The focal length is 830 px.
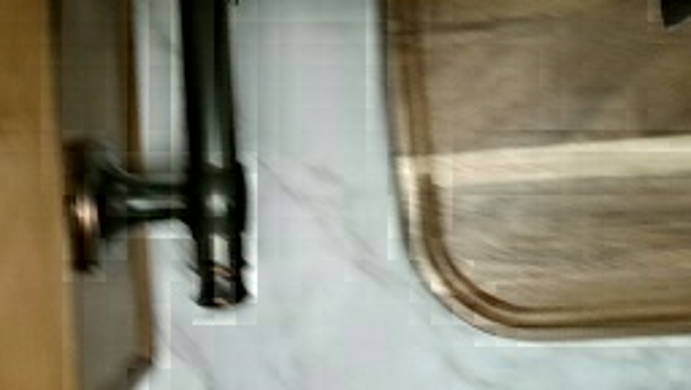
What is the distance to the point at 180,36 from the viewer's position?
32.4 cm

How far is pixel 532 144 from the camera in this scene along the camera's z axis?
39.3 cm

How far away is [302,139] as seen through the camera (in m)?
0.406

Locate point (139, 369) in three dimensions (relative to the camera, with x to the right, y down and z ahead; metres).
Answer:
(-0.094, 0.080, 0.378)

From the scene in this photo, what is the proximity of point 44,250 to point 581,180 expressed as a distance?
0.791ft

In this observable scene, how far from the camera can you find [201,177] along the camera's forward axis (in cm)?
32.3

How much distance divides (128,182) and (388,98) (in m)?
0.138

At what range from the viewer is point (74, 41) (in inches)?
12.04

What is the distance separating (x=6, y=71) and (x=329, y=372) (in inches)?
8.55

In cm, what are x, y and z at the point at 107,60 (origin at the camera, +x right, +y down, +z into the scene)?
(-10.5, -5.9, 36.1)

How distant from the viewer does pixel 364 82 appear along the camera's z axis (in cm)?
40.4

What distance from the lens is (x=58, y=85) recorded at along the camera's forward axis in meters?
0.280

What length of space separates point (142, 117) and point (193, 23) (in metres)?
0.096

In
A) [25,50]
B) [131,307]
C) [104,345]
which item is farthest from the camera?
[131,307]

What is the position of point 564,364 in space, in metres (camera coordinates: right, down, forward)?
(0.105, 0.081, 0.415)

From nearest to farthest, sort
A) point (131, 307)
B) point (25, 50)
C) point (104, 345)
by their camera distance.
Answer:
point (25, 50) < point (104, 345) < point (131, 307)

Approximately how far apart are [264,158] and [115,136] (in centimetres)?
7.6

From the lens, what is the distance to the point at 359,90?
1.325 feet

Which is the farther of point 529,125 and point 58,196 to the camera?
point 529,125

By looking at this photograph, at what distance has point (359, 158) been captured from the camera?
40.6 cm

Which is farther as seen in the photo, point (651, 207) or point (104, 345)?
point (651, 207)

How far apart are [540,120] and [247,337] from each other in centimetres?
17.4

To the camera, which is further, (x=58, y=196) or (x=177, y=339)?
(x=177, y=339)
